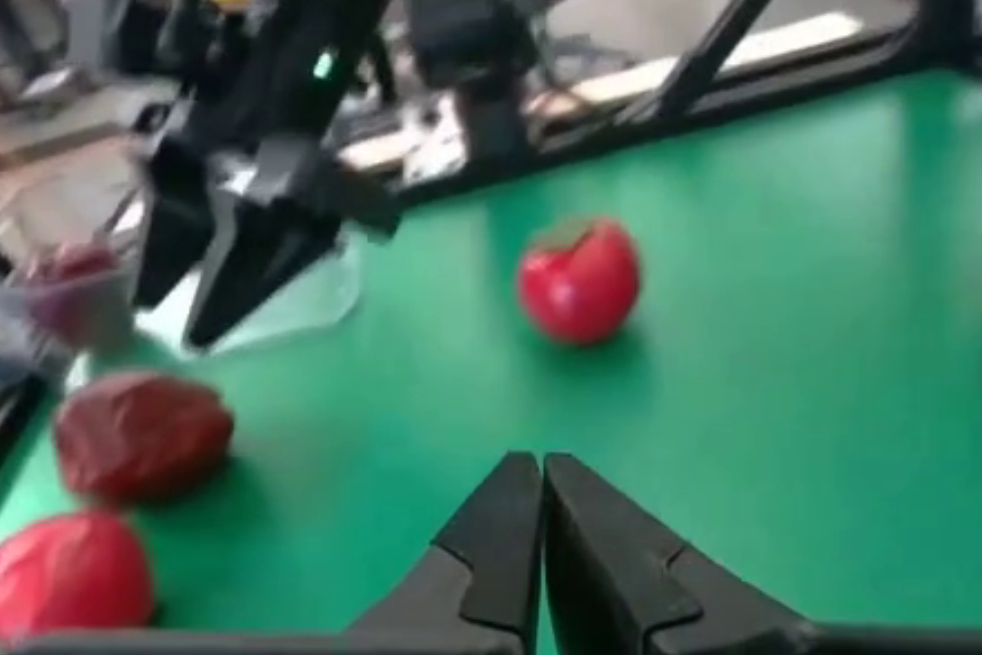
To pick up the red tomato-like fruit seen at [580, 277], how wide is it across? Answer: 6.4 cm
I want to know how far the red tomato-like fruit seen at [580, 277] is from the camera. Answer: 36.9 cm
